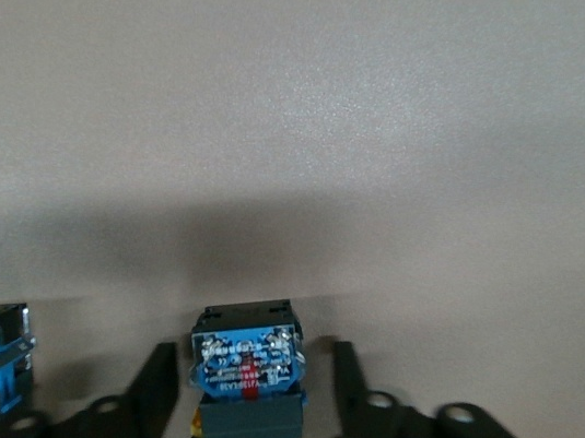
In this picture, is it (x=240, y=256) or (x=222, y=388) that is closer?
(x=222, y=388)

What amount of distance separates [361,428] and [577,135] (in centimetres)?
13.7

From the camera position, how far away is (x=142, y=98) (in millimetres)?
151

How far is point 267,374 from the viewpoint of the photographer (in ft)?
0.452

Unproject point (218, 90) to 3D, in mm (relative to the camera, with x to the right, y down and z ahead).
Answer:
(-27, -47, 152)

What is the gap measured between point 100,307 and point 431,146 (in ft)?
0.453

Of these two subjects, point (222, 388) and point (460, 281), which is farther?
point (460, 281)

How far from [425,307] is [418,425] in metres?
0.059

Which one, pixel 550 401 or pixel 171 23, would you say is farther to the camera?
pixel 550 401

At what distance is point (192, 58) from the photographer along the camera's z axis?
0.151 meters

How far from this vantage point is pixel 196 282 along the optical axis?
15.9 centimetres

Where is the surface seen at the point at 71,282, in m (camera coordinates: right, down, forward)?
(-0.083, 0.024, 0.156)

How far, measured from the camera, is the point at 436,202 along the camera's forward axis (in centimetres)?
16.1

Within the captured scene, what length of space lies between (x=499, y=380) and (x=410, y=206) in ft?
0.256

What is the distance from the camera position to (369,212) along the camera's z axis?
0.524 feet

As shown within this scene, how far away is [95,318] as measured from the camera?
15.8 cm

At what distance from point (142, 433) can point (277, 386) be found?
4.2cm

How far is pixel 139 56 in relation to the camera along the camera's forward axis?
5.88 inches

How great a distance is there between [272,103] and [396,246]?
71 mm

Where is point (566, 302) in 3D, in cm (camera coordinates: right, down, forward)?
(10.7, 3.2, 16.7)

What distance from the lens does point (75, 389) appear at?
161 millimetres
